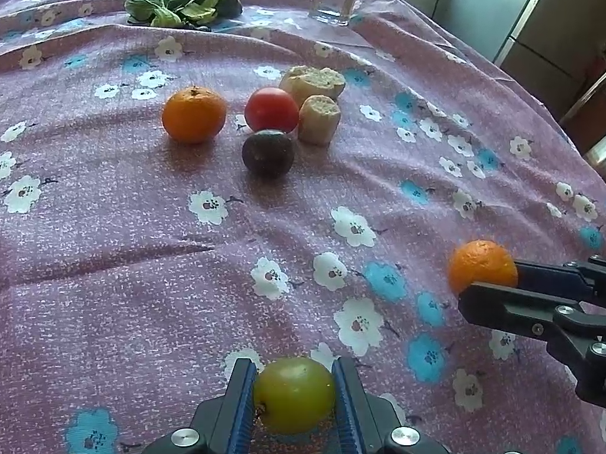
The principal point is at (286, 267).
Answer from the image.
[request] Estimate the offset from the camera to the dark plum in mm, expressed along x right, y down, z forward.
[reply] (-13, -64, 179)
